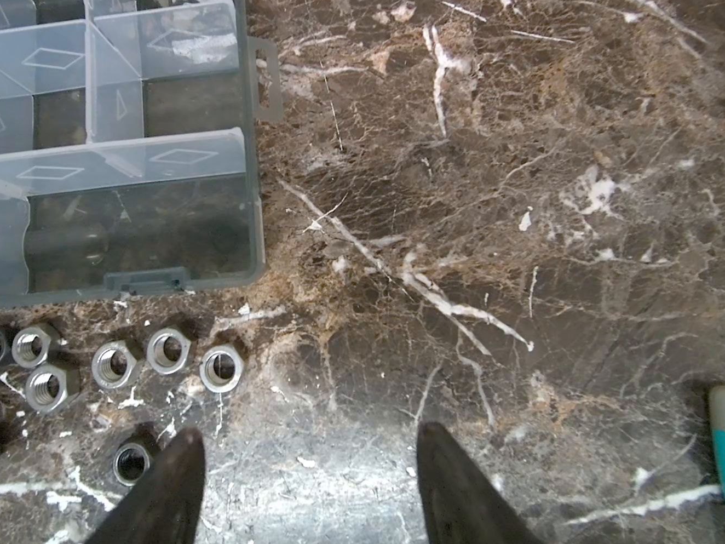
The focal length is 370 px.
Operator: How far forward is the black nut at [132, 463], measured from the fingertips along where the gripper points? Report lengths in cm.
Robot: 6.9 cm.
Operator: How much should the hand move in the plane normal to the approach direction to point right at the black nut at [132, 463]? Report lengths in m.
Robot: Left by 0.098 m, down by 0.110 m.
